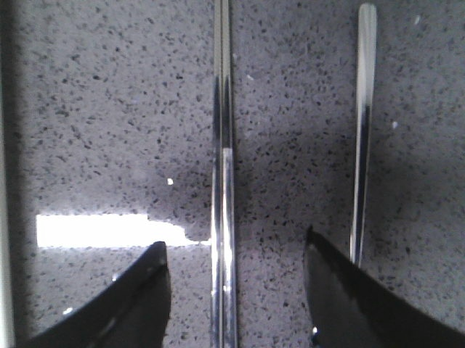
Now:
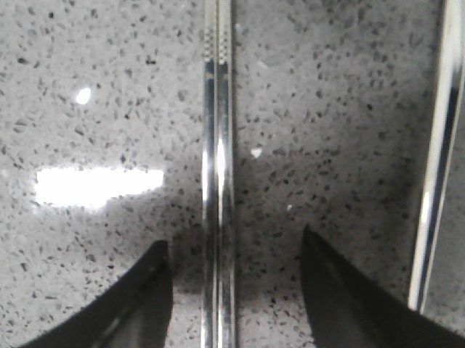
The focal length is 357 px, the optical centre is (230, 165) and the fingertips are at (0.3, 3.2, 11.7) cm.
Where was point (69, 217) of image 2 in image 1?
[120, 182]
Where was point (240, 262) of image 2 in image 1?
[238, 212]
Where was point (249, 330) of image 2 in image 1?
[245, 263]
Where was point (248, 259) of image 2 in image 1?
[244, 209]
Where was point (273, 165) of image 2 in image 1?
[259, 143]
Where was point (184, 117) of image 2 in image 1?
[200, 111]
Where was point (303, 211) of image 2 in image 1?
[280, 174]
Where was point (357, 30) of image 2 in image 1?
[307, 56]
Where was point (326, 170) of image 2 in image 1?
[293, 145]
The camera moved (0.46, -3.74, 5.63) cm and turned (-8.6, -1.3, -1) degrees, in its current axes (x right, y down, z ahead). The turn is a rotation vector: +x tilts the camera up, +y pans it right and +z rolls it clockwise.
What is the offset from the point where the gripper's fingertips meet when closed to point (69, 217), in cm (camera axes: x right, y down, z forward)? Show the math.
Same point in image 1: (120, 182)
Lens distortion: small
With the camera's turn undone = (120, 182) rotated by (8.6, 1.3, 1) degrees = (129, 126)
Shift in y = 126 − 217 = -91 px
Pixels from centre = 126 − 165 = -39 px
Depth = (focal length × move down − pixels from centre × move ahead) / shift = (357 × (-3.74) − (-39) × 5.63) / (-91) = (-1335.18 − (-219.57)) / (-91) = -1115.61 / (-91) = 12.3 cm
Right of the camera = (x − centre x) × depth / focal length = (69 − 230) × 12.3 / 357 = -5.5 cm
Down from the camera = (y − centre y) × depth / focal length = (217 − 165) × 12.3 / 357 = 1.8 cm
From the fingertips = (right, down, depth) − fingertips = (-5.5, 1.8, 12.3) − (0.3, 3.2, 11.7) = (-5.8, -1.4, 0.6) cm
Would the fingertips close on that exact spot? no
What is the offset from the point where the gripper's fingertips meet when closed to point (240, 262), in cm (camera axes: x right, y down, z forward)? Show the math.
Same point in image 1: (238, 212)
Lens distortion: small
With the camera's turn undone = (238, 212) rotated by (8.6, 1.3, 1) degrees = (246, 158)
Shift in y = 158 − 262 = -104 px
Pixels from centre = 158 − 165 = -7 px
Depth = (focal length × move down − pixels from centre × move ahead) / shift = (357 × (-3.74) − (-7) × 5.63) / (-104) = (-1335.18 − (-39.41)) / (-104) = -1295.77 / (-104) = 12.5 cm
Right of the camera = (x − centre x) × depth / focal length = (240 − 230) × 12.5 / 357 = 0.4 cm
Down from the camera = (y − centre y) × depth / focal length = (262 − 165) × 12.5 / 357 = 3.4 cm
From the fingertips = (right, down, depth) − fingertips = (0.4, 3.4, 12.5) − (0.3, 3.2, 11.7) = (0.1, 0.2, 0.8) cm
Would the fingertips close on that exact spot? maybe
